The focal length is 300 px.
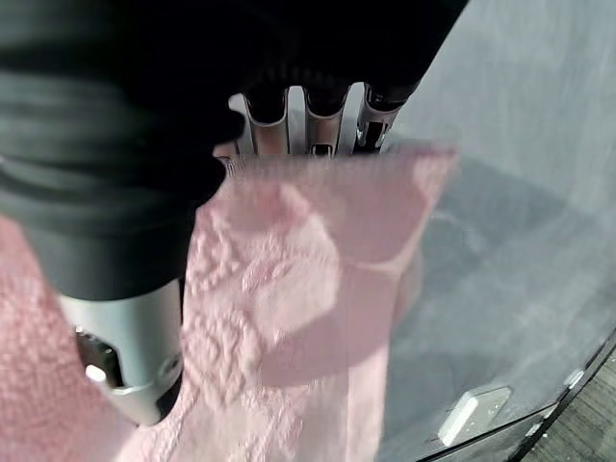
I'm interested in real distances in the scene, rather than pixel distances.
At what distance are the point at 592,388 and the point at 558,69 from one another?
0.778 meters

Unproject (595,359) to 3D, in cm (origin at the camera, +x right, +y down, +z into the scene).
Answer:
(60.4, 22.8, 59.7)

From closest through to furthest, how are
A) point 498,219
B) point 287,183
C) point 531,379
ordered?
1. point 287,183
2. point 498,219
3. point 531,379

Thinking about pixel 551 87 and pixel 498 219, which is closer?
pixel 551 87

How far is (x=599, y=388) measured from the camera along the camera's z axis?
63.6cm

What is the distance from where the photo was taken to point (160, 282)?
6.9 centimetres

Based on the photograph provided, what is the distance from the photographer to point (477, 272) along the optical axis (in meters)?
0.275

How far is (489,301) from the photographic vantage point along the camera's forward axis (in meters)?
0.308

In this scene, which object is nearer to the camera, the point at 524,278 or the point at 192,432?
the point at 192,432

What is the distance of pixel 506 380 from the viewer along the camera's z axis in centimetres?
43.8

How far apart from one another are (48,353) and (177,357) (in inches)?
3.31

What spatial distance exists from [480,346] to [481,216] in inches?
7.54

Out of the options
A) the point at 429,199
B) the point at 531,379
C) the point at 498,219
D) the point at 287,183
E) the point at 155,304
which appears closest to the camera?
the point at 155,304

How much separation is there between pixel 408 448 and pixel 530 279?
0.263 meters

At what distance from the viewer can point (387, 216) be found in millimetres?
183

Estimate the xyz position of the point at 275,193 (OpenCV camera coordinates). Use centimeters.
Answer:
(-0.9, -2.6, 15.2)

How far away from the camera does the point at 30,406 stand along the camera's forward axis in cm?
13.5

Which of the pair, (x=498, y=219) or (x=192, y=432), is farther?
(x=498, y=219)

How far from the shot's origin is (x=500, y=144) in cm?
20.9

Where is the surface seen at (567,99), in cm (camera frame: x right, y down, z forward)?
(19.7, -10.5, 21.6)

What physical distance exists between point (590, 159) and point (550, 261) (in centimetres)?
11.0

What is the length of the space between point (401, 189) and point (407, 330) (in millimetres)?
147

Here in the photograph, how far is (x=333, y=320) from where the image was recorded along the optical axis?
7.95 inches
